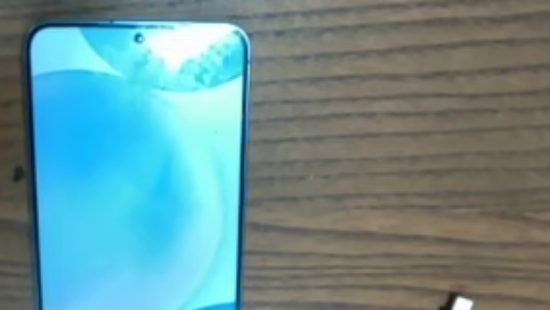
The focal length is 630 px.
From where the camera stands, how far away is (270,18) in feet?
0.755

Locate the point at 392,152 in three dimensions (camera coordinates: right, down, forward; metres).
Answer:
(0.044, -0.001, 0.251)

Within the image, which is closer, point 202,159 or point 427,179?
point 202,159

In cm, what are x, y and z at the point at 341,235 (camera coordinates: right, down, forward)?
(2.6, 3.2, 25.1)

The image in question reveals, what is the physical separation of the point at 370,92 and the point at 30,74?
12.3 cm

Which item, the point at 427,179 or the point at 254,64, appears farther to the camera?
the point at 427,179

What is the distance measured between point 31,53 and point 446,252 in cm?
17.8

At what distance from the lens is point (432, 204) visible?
0.853ft

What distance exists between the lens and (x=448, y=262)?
10.49 inches

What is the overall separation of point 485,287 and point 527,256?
0.072 ft

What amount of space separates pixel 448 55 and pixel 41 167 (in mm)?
155

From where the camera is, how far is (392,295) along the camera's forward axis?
0.859 feet

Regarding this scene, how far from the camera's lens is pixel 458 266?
0.268 meters

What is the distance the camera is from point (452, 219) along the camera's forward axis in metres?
0.263

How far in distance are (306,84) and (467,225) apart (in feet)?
0.297

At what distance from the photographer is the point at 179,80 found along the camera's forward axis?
0.709 ft

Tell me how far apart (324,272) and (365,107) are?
0.066 m

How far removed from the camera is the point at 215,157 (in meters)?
0.224

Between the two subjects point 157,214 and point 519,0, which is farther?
point 519,0

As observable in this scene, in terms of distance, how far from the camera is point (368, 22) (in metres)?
0.240

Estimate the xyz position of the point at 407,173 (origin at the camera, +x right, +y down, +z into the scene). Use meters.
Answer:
(0.051, 0.008, 0.255)
